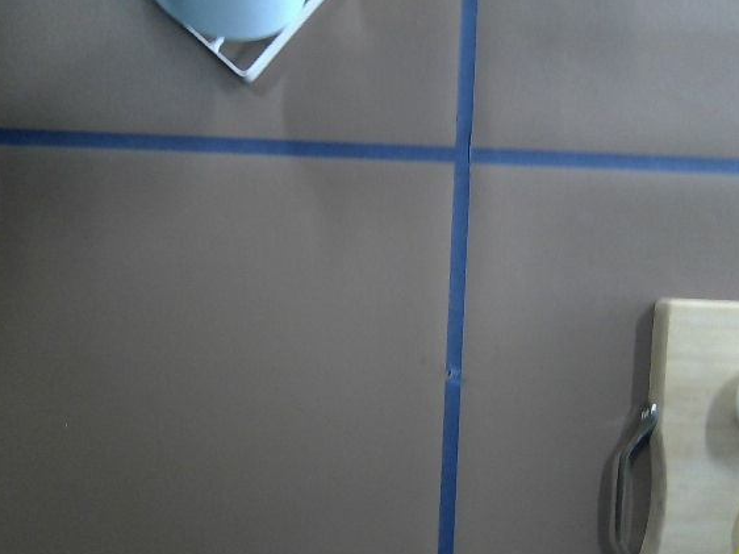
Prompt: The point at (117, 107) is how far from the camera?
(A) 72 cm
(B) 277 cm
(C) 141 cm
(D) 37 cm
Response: D

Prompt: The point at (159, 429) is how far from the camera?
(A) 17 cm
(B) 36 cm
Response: B

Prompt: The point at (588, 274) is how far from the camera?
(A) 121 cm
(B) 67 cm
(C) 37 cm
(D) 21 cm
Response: C

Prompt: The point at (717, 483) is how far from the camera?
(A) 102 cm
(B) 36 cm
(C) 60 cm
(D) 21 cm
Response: B

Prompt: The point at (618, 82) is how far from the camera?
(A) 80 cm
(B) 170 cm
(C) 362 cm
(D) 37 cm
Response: D

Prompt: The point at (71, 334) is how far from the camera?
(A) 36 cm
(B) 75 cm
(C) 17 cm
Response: A

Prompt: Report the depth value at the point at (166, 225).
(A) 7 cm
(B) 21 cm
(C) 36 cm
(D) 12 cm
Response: C

